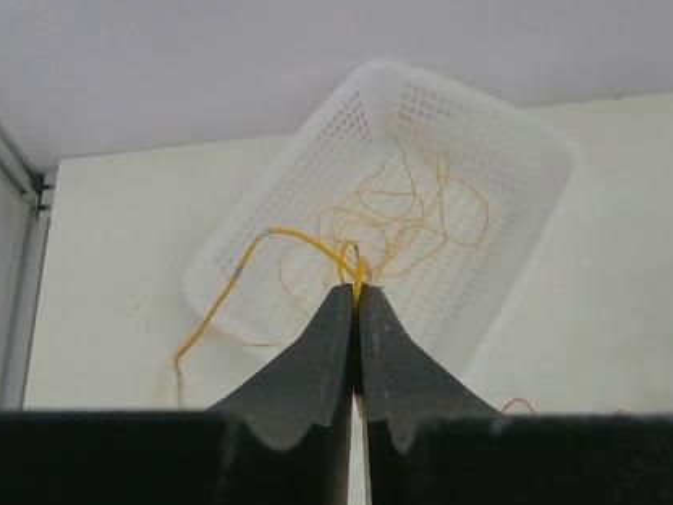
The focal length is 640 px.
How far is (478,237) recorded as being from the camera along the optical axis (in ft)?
2.26

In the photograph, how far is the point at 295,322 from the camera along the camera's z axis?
642mm

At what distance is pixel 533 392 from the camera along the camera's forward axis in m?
0.61

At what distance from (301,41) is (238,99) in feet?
0.36

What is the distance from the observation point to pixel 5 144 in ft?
2.40

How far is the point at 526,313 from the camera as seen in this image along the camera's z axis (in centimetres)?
64.9

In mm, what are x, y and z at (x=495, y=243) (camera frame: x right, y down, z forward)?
(167, -9, 683)

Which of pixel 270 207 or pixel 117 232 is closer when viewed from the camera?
pixel 270 207

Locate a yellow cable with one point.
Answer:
(300, 235)

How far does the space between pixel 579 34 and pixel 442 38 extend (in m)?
0.16

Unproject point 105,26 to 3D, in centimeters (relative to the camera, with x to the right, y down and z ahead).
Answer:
(-22.7, -21.9, 61.4)

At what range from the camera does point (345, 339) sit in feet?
0.36

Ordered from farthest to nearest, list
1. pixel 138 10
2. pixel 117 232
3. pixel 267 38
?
pixel 117 232 > pixel 267 38 > pixel 138 10

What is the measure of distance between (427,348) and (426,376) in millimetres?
547

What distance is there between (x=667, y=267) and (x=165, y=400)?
536mm

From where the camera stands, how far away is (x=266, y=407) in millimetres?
82

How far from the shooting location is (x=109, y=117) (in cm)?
72.5

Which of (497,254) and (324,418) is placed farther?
(497,254)
